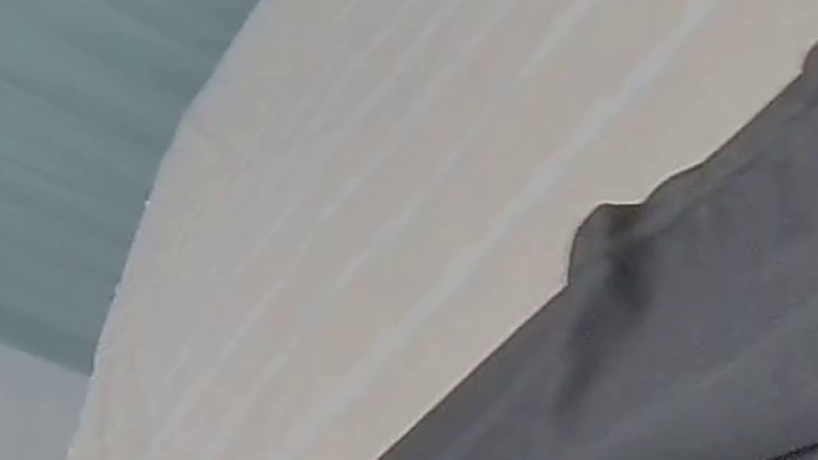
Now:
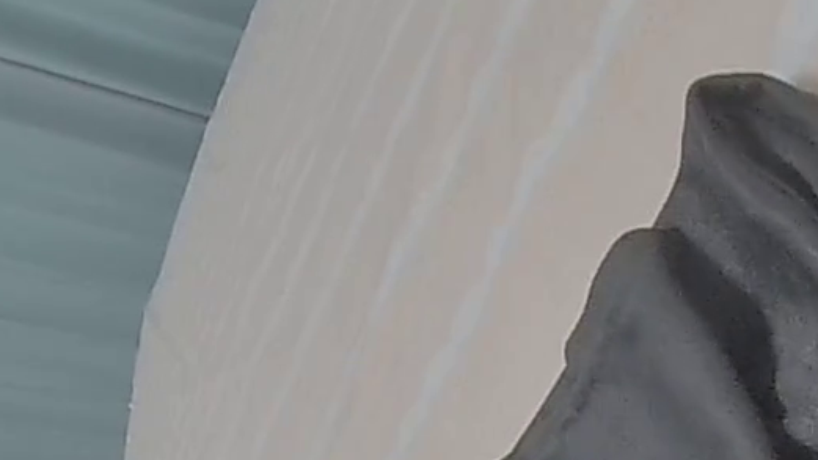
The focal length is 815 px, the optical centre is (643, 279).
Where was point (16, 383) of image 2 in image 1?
[30, 163]
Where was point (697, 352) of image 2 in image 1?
out of view
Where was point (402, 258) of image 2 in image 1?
[568, 25]
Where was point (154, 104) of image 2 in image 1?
out of view
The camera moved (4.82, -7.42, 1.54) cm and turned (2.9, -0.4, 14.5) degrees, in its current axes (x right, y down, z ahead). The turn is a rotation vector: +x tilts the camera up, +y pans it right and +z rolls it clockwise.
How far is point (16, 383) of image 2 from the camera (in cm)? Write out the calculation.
Match in image 1: (30, 163)
Lens distortion: too large to triangulate
Depth: about 177.4 cm
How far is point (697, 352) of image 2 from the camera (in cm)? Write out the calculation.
Match in image 1: out of view, so can't triangulate
Depth: about 15.7 cm
